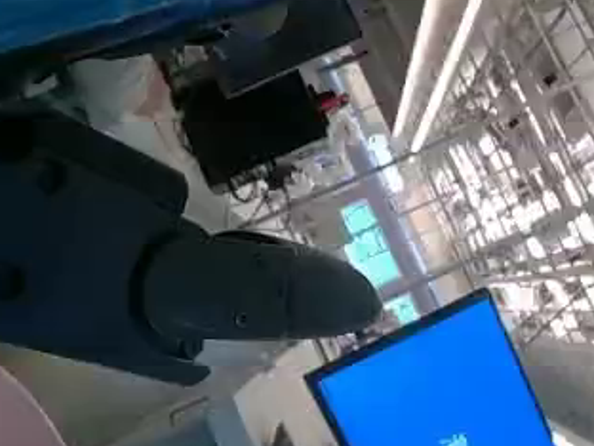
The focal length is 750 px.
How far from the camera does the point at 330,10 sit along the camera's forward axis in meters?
1.112

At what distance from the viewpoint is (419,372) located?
3.943 feet

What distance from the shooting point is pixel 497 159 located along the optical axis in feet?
20.949

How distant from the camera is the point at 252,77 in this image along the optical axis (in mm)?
1129

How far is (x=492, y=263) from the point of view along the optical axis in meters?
6.458

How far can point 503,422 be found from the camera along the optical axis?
1.218 metres

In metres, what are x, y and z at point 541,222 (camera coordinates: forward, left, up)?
(6.421, -2.136, 0.010)

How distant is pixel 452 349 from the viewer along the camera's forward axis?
3.959ft

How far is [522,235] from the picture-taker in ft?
21.181

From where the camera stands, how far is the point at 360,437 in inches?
47.02

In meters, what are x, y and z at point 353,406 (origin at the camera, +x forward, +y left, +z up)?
(1.193, -0.090, -0.290)

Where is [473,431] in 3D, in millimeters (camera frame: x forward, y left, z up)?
(1213, -286, -337)
